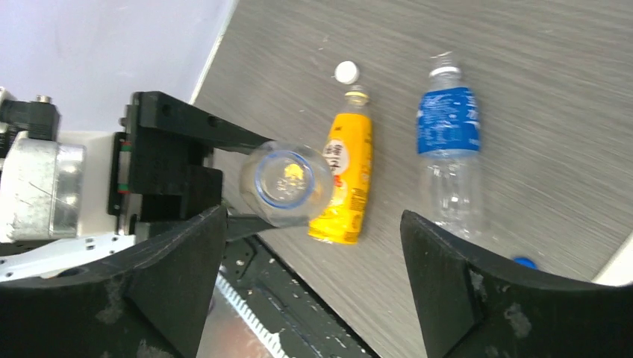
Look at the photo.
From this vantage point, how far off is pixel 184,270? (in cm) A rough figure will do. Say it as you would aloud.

ten centimetres

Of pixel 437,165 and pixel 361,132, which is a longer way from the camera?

pixel 361,132

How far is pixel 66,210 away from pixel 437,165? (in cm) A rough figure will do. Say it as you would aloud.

thirty-two centimetres

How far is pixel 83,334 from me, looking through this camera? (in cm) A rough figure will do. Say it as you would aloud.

six centimetres

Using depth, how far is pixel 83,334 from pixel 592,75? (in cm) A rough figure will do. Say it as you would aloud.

forty-four centimetres

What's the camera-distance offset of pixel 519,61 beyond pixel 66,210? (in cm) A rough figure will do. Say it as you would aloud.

twenty-one centimetres

